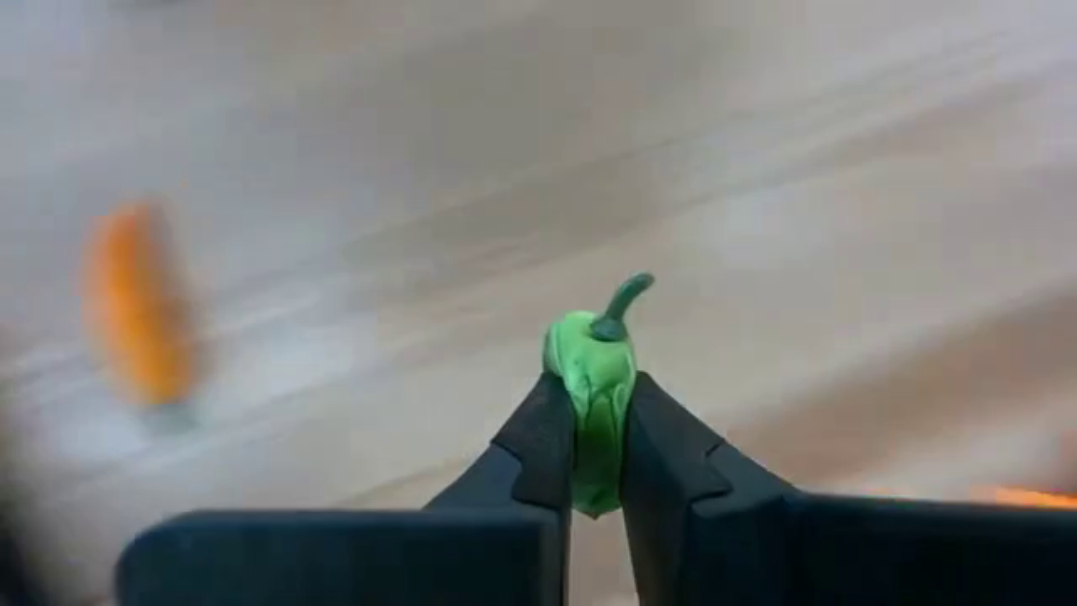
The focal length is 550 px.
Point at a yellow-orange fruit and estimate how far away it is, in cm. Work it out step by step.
Position in the image: (137, 313)
Endpoints: (110, 214), (161, 403)
Size in pixels = √((161 - 110)² + (403 - 214)²) = 196 px
Real size ≈ 5.7 cm
Distance from the camera = focal length · real size / size in pixels = 550 · 5.7 / 196 = 16.0 cm
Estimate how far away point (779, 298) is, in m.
0.176
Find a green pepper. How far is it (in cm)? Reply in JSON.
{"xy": [589, 356], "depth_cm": 9.9}
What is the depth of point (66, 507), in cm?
16.9
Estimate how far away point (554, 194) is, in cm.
16.4
